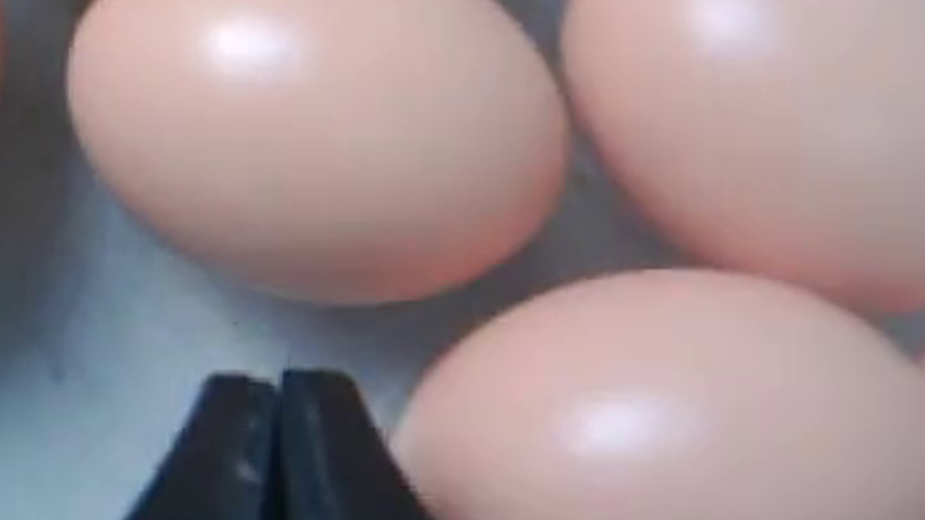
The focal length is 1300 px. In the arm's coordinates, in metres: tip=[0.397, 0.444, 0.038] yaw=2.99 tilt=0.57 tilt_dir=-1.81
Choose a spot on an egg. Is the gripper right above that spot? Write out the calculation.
Egg: pixel (669, 457)
Where the gripper would land: (249, 441)
Error right in the picture: about 0.038 m
Error up in the picture: about 0.001 m
Picture right, in the arm's axes = (cos(yaw), sin(yaw)) = (cos(2.99), sin(2.99)) = (-0.989, 0.151)
Picture up, in the arm's axes = (-sin(yaw), cos(yaw)) = (-0.151, -0.989)
Move = error right * picture right + error up * picture up = 0.038 * (-0.989, 0.151) + 0.001 * (-0.151, -0.989) = (-0.038, 0.005) m
Goal = tip + move = (0.397, 0.444) + (-0.038, 0.005) = (0.359, 0.449) m
Length of the move = sqrt((-0.038)^2 + 0.005^2) = 0.038 m
Lined up (within 0.02 m)? 0.038 >= 0.02, so no
